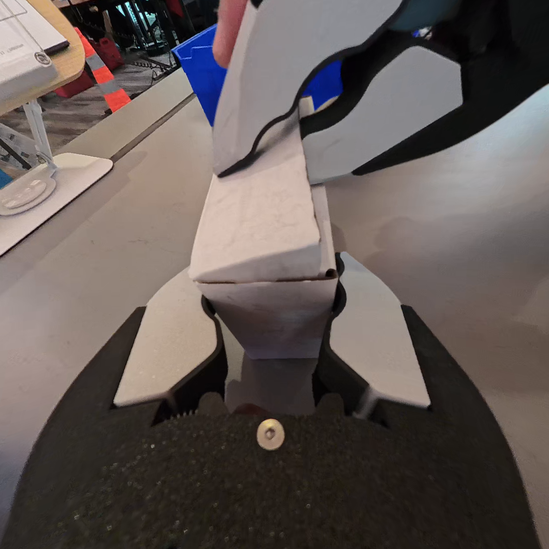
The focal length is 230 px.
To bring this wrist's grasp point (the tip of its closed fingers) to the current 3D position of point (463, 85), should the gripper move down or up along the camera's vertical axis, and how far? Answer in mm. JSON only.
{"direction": "up", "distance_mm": 52}

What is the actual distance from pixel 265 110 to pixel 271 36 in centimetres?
1.8

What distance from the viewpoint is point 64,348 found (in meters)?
0.20

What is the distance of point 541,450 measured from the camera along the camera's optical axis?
0.12 metres

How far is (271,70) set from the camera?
72 millimetres

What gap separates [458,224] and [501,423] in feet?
0.51

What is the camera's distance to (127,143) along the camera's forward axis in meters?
0.41

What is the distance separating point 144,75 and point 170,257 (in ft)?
13.89

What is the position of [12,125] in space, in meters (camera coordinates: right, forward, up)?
(-3.161, 2.778, 1.802)

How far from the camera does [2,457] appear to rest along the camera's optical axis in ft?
0.52

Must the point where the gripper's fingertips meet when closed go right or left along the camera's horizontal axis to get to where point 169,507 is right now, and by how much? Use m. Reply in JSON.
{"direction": "left", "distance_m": 0.017}

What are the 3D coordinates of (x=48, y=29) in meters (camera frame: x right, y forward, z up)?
(-0.263, 0.268, 0.286)

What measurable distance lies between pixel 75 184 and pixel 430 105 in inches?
17.99

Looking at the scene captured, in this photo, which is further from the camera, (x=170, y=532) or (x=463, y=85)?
(x=463, y=85)

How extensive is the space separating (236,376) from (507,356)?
0.18m

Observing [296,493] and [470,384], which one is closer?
[296,493]

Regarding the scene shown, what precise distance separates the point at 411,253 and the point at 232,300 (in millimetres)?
171

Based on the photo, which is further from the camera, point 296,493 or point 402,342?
point 402,342

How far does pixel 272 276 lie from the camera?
8.5cm

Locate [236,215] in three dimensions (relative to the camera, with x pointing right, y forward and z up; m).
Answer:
(-0.015, 0.091, 0.023)

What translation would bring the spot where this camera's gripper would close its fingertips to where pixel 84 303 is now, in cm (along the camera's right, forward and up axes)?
(-18.3, 8.1, -3.8)

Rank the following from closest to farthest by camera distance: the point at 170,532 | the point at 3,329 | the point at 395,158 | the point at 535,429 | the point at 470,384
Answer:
1. the point at 170,532
2. the point at 470,384
3. the point at 395,158
4. the point at 535,429
5. the point at 3,329

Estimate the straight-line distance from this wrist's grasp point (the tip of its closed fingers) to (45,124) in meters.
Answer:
3.93

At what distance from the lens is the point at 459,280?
7.02 inches

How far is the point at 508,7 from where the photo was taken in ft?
0.20

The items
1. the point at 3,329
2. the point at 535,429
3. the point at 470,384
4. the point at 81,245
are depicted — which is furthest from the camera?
the point at 81,245

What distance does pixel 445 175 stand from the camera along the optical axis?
24.3cm
